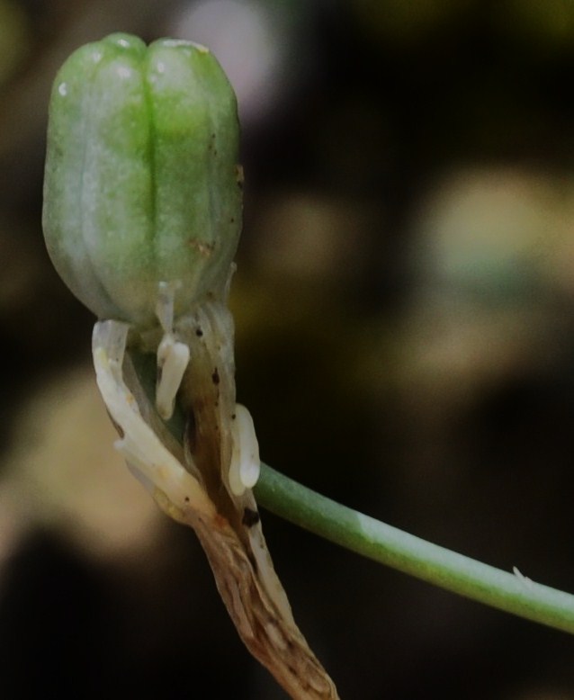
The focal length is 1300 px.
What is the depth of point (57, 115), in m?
0.059
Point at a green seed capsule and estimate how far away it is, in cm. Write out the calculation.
Pixel: (143, 177)
Endpoints: (140, 42), (140, 326)
Span in pixels = 326 - 42 = 284 px
Real span ~ 1.3 cm
Distance = focal length * real span / span in pixels = 1300 * 1.3 / 284 = 6.0 cm
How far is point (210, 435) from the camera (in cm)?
6.1
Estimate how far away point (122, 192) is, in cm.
5.8
